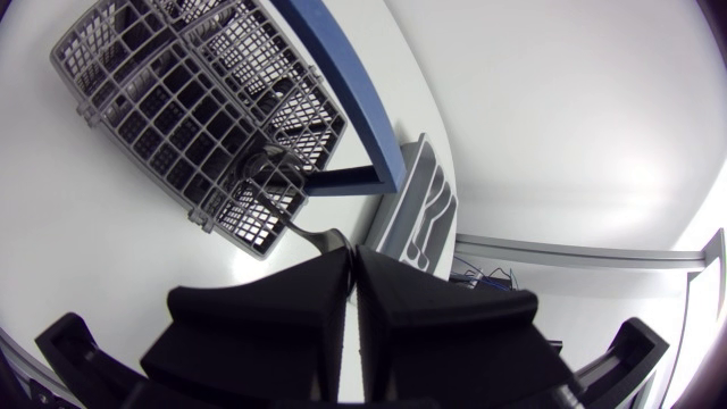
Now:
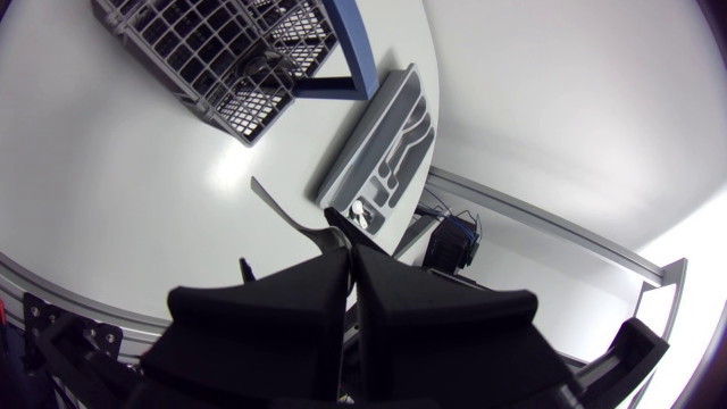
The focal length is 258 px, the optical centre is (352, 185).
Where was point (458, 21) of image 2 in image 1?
[457, 77]
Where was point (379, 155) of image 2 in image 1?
[406, 236]
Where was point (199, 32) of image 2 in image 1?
[184, 127]
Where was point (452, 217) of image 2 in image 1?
[485, 278]
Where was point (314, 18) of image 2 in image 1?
[315, 100]
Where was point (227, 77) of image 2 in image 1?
[225, 180]
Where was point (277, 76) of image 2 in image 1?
[284, 174]
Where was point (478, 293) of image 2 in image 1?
on the gripper
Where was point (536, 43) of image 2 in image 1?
[537, 79]
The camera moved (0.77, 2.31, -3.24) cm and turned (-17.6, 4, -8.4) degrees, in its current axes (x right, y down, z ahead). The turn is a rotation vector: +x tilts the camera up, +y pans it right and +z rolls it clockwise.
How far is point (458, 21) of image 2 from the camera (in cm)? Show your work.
In image 1: (457, 77)
Lens distortion: too large to triangulate
Estimated depth ~ 55.5 cm
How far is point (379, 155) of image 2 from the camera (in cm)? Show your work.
In image 1: (406, 236)
Lens distortion: small
Corrected for the turn = (406, 236) rotated by (17.6, -4, 8.4) degrees = (385, 162)
Shift in y = 162 - 155 = 7 px, too small to triangulate
Estimated depth ~ 53.8 cm
